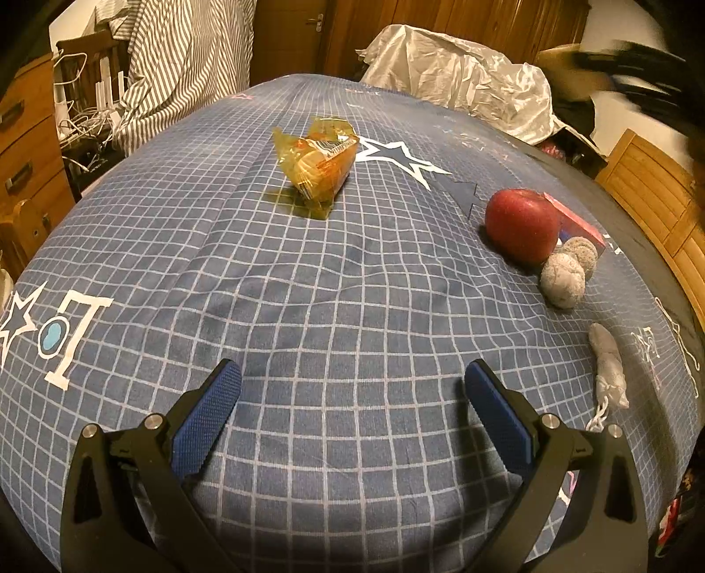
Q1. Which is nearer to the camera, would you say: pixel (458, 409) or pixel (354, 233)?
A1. pixel (458, 409)

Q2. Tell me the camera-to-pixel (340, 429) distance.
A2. 92 mm

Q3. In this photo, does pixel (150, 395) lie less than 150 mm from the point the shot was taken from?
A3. yes

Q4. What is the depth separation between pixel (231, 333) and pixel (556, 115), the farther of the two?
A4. 907 mm

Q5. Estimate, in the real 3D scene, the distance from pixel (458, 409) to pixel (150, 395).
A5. 131 mm

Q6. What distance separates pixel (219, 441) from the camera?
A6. 78 mm

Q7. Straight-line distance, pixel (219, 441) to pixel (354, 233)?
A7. 146 mm

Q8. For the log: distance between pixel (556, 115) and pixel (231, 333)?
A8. 1896 mm

